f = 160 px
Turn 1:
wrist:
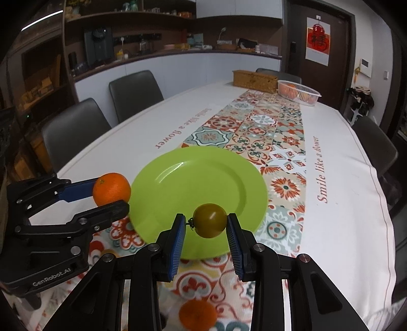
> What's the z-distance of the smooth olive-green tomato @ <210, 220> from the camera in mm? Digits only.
114
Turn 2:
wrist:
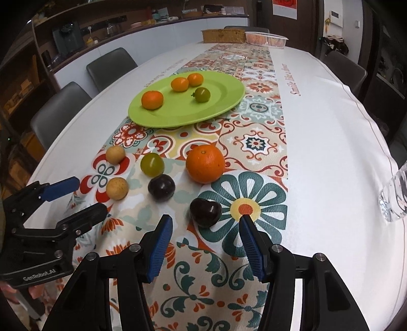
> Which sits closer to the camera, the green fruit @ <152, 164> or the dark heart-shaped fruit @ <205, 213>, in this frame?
dark heart-shaped fruit
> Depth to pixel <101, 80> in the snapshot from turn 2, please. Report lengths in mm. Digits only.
710
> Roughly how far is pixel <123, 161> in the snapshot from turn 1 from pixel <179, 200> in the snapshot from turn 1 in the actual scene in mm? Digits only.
188
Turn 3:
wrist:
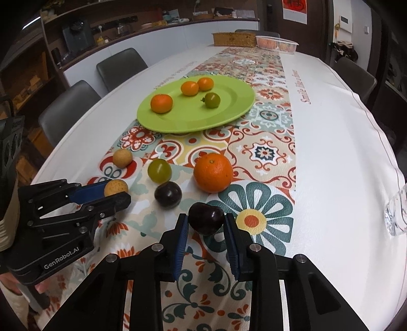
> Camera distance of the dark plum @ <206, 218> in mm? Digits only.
112
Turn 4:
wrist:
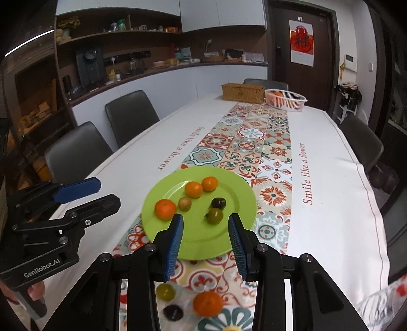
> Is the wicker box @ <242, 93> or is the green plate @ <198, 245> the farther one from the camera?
wicker box
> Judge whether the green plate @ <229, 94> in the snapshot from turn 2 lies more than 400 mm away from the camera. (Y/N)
N
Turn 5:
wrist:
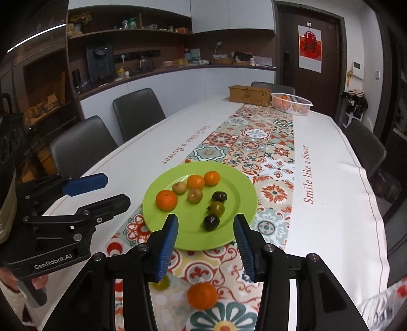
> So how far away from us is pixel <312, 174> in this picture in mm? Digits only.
346
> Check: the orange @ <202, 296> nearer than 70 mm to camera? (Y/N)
N
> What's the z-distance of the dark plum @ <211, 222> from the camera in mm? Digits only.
239
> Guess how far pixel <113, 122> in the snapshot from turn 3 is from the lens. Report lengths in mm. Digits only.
298
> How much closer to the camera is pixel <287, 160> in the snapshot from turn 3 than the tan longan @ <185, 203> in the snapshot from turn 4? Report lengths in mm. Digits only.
104
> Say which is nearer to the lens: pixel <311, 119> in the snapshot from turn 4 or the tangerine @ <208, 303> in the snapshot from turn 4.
tangerine @ <208, 303> in the snapshot from turn 4
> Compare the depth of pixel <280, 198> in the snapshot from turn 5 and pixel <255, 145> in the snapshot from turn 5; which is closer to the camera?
pixel <280, 198> in the snapshot from turn 5
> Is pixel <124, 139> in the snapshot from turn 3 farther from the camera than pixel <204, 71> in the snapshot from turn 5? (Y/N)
N
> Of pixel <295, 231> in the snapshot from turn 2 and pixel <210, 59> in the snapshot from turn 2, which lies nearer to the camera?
pixel <295, 231> in the snapshot from turn 2
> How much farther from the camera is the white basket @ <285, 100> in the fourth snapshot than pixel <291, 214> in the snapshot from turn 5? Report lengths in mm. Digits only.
443
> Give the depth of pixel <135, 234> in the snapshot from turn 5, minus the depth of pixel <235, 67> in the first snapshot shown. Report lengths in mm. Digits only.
-1245
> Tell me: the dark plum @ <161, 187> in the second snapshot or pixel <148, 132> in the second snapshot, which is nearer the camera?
dark plum @ <161, 187> in the second snapshot
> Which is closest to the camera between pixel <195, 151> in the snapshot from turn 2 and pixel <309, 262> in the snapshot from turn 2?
pixel <309, 262> in the snapshot from turn 2
